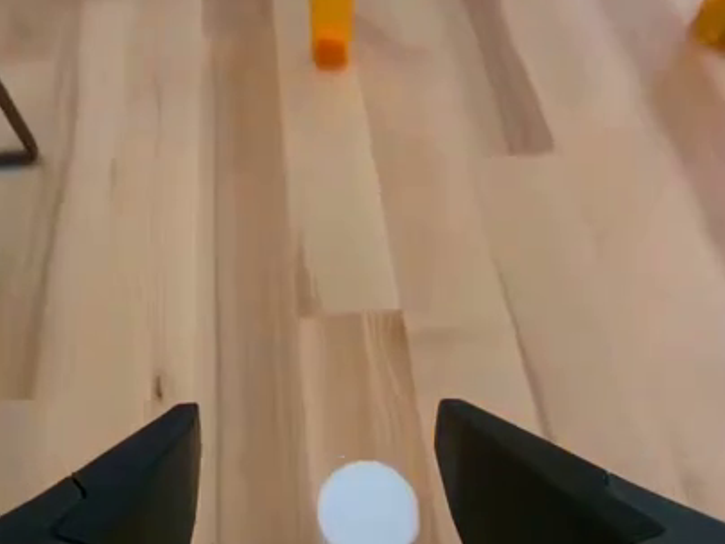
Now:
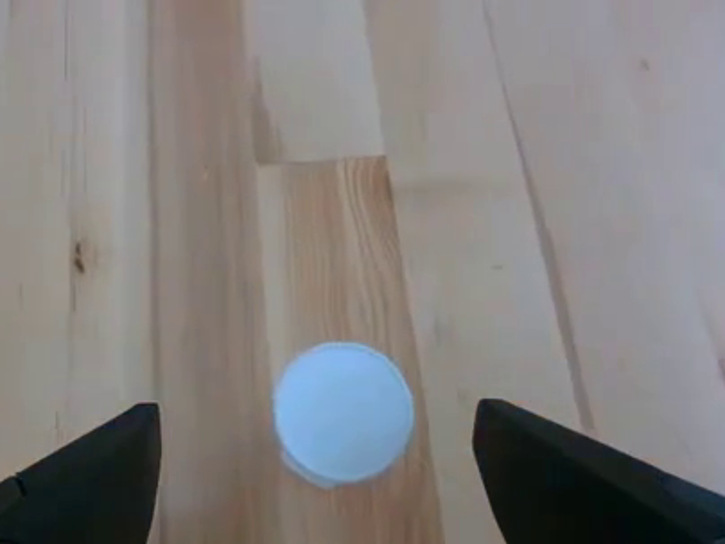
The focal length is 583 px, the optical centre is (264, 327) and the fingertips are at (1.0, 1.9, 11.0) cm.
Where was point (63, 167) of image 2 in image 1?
[148, 317]
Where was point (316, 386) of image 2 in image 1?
[347, 495]
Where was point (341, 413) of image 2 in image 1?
[365, 515]
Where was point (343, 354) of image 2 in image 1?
[367, 471]
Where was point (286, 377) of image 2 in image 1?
[322, 491]
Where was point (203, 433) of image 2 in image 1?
[257, 533]
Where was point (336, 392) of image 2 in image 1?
[361, 499]
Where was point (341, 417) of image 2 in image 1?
[365, 517]
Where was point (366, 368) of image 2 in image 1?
[386, 482]
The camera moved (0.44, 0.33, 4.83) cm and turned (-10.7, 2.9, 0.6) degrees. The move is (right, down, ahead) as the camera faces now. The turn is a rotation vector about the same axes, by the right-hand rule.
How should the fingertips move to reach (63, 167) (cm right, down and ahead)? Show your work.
Same point in image 1: (148, 317)
Lens distortion: small
With the camera's turn undone = (148, 317) rotated by (10.7, -2.9, -0.6) degrees = (113, 207)
Disparity in x = 113 - 63 = 50 px
Pixels from centre = 113 - 264 = -151 px
Depth = (focal length * move right - pixels from centre * move ahead) / disparity = (583 * 0.44 - (-151) * 4.83) / 50 = (256.52 - (-729.33)) / 50 = 985.85 / 50 = 19.7 cm
Right of the camera = (x - centre x) * depth / focal length = (63 - 264) * 19.7 / 583 = -6.8 cm
Down from the camera = (y - centre y) * depth / focal length = (167 - 327) * 19.7 / 583 = -5.4 cm
From the fingertips = (right, down, depth) - fingertips = (-6.8, -5.4, 19.7) - (1.0, 1.9, 11.0) = (-7.8, -7.3, 8.7) cm
Would the fingertips close on that exact spot? no
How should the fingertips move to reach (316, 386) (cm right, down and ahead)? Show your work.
Same point in image 1: (347, 495)
Lens distortion: small
With the camera's turn undone = (347, 495) rotated by (10.7, -2.9, -0.6) degrees = (316, 381)
Disparity in y = 381 - 386 = -5 px, too small to triangulate
Estimated depth ≈ 10.8 cm
Right of the camera = (x - centre x) * depth / focal length = (316 - 264) * 10.8 / 583 = 1.0 cm
Down from the camera = (y - centre y) * depth / focal length = (386 - 327) * 10.8 / 583 = 1.1 cm
From the fingertips = (right, down, depth) - fingertips = (1.0, 1.1, 10.8) - (1.0, 1.9, 11.0) = (0.0, -0.8, -0.2) cm
Would the fingertips close on that exact spot? yes
